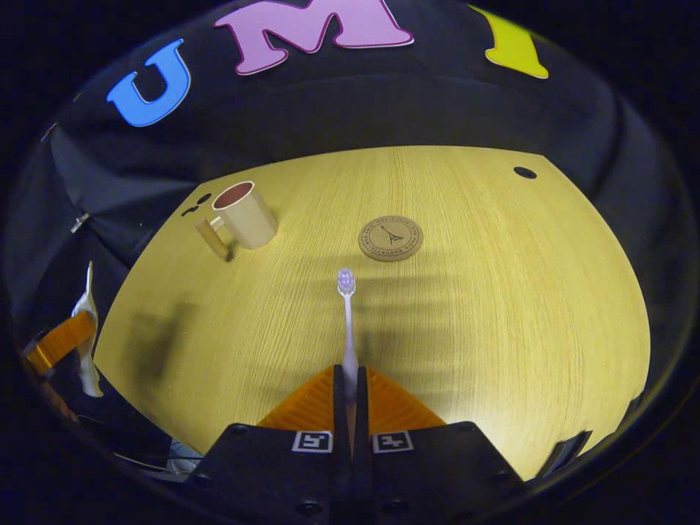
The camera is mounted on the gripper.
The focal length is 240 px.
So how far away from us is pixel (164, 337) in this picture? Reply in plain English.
Pixel (164, 337) sits about 28.6 centimetres away.
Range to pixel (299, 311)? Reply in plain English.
Depth: 28.0 centimetres.
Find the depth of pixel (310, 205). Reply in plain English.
I'd say 42.4 centimetres.
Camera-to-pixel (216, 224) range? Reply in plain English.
Pixel (216, 224) sits about 31.7 centimetres away.
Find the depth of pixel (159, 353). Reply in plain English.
26.7 centimetres or so.
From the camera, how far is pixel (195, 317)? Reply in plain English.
It's about 30.3 centimetres away.
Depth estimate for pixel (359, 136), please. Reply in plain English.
The depth is 49.4 centimetres.
